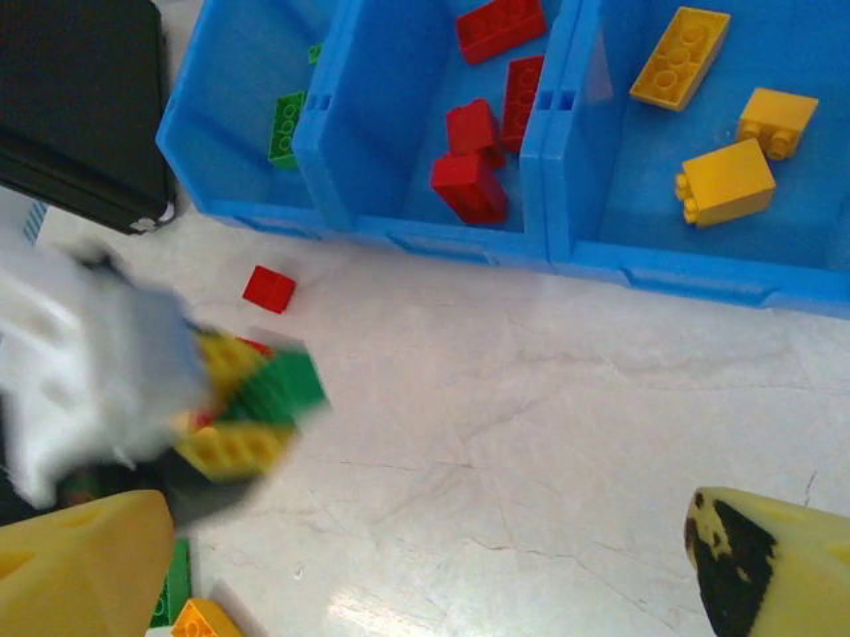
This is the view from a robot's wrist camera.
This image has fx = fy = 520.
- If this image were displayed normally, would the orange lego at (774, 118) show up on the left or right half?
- Right.
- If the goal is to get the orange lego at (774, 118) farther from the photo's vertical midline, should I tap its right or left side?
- Left.
